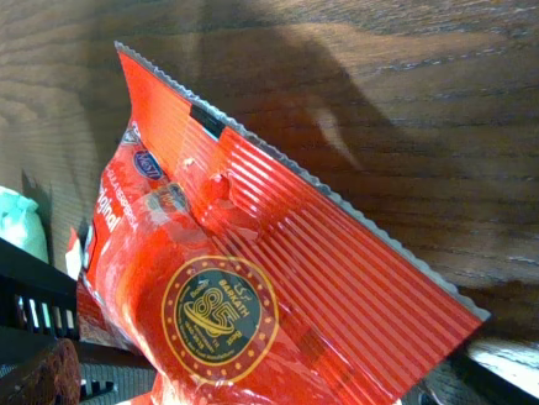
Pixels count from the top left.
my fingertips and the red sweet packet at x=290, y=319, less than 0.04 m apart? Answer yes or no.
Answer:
yes
